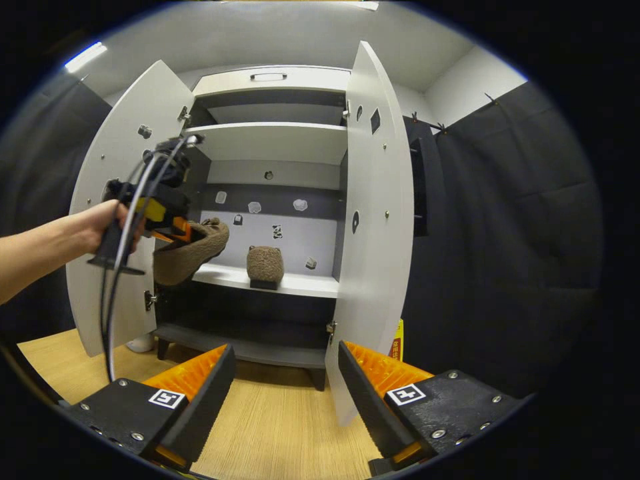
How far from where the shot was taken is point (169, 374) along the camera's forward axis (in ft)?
0.237

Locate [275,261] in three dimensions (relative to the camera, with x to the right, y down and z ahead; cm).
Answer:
(-8.2, 4.6, 39.0)

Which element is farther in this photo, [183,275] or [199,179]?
[199,179]

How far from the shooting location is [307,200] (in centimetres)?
75.7

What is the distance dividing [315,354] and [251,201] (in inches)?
23.90

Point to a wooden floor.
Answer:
(269, 434)

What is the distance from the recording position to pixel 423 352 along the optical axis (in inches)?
33.19

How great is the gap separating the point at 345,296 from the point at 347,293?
1.2 centimetres

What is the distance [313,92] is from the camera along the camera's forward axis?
46.4 centimetres

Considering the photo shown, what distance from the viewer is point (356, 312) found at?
28.2cm

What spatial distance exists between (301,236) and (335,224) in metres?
0.133

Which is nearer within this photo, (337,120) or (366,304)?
(366,304)

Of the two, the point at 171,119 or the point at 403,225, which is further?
the point at 171,119

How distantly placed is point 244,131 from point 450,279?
1.042m

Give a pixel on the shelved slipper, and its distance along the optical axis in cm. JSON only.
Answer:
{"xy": [264, 265], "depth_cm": 38.2}

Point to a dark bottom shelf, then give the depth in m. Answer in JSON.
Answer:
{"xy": [249, 347], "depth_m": 0.432}

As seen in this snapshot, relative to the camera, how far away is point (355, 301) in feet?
0.986

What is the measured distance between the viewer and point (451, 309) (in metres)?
0.808

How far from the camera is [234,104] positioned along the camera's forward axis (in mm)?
504

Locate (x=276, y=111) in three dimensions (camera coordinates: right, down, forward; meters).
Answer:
(-0.122, -0.484, 0.570)
